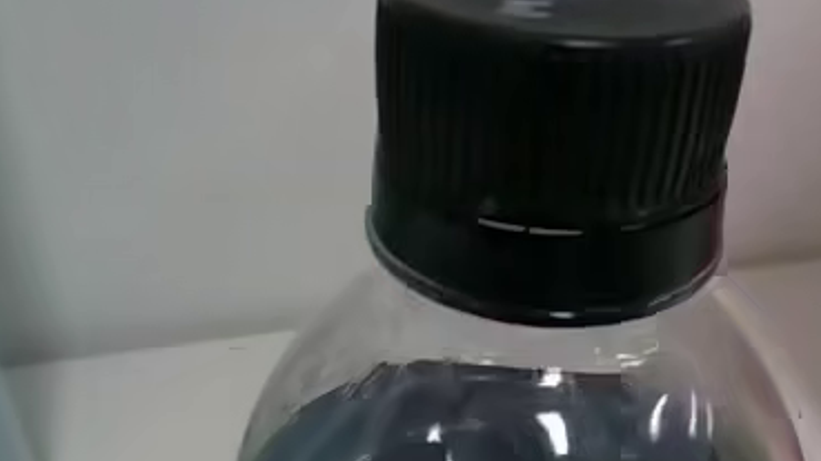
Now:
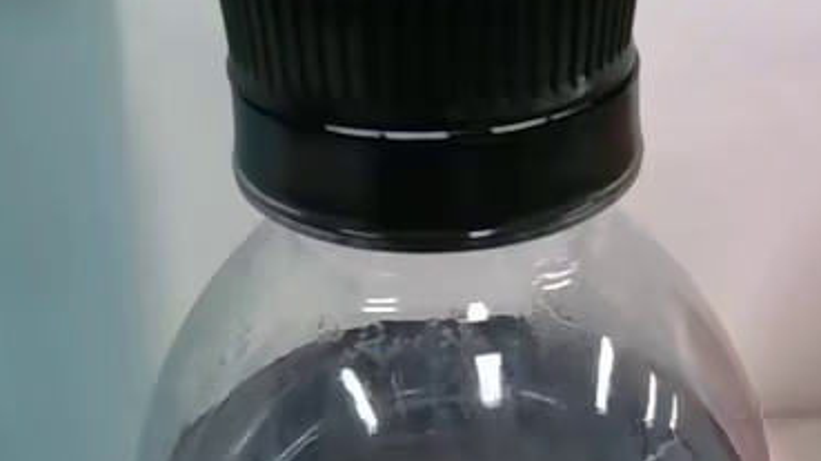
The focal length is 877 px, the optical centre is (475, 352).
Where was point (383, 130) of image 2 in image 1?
moved
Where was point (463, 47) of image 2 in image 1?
moved
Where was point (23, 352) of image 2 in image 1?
out of view
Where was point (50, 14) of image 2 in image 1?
out of view
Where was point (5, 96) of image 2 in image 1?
out of view
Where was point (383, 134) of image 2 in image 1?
moved
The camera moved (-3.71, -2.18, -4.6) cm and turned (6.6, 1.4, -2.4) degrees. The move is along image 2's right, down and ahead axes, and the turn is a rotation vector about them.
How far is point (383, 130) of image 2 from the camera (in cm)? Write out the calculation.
Same point in image 1: it moved, so can't triangulate
Estimated depth ≈ 6.6 cm
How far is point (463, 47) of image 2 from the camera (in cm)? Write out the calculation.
Same point in image 1: it moved, so can't triangulate
Estimated depth ≈ 6.2 cm
